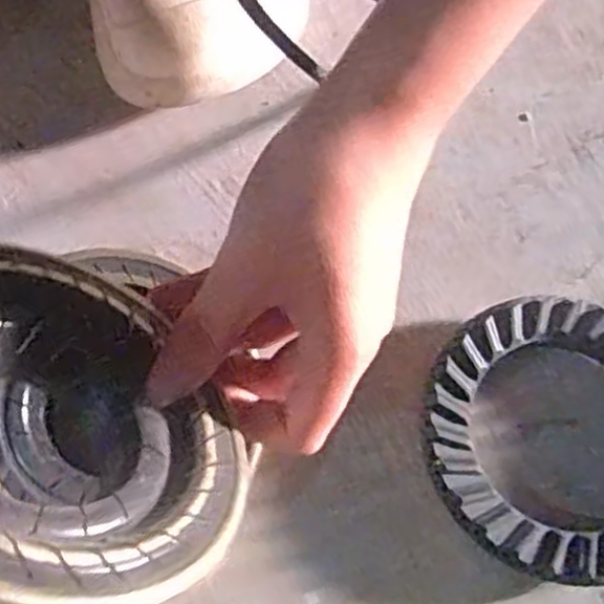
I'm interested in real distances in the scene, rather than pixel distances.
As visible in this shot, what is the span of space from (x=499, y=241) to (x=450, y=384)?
0.08 metres

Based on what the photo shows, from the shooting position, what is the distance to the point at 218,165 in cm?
39.4

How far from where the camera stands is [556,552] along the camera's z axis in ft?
1.11

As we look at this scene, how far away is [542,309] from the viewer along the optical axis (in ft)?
1.20

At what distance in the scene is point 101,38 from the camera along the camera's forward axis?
0.39 metres

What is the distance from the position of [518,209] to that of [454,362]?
3.54 inches

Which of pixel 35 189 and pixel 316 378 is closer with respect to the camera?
pixel 316 378

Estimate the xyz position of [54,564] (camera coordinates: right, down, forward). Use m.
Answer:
(-0.058, 0.061, 0.187)

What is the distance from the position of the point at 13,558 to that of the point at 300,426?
0.10m

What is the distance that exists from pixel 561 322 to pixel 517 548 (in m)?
0.10

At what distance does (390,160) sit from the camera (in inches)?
9.09

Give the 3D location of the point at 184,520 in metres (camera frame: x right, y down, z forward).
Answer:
(-0.032, 0.059, 0.222)

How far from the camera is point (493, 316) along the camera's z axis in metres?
0.36

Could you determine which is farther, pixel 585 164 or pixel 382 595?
pixel 585 164

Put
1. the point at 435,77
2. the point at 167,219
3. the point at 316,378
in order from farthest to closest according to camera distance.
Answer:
1. the point at 167,219
2. the point at 316,378
3. the point at 435,77

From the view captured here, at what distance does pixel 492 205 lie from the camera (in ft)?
1.30

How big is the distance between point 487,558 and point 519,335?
0.307 ft

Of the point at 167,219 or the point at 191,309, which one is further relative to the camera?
the point at 167,219

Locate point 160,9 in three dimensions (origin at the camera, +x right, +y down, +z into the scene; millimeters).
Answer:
(-63, -131, 349)

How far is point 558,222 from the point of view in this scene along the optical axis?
399mm

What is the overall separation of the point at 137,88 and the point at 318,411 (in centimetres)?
19.7

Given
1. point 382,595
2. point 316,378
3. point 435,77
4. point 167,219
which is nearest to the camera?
point 435,77

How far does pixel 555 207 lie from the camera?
15.81 inches
